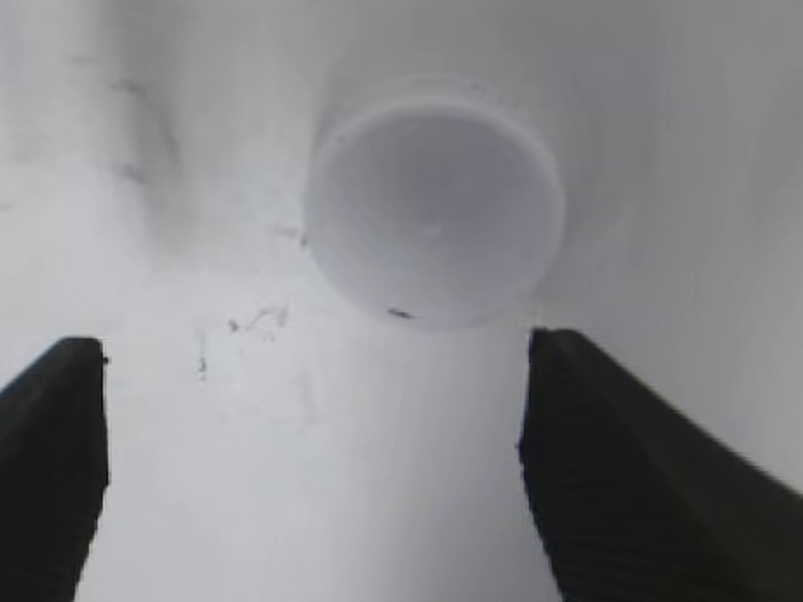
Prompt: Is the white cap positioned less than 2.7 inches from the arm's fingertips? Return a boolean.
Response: true

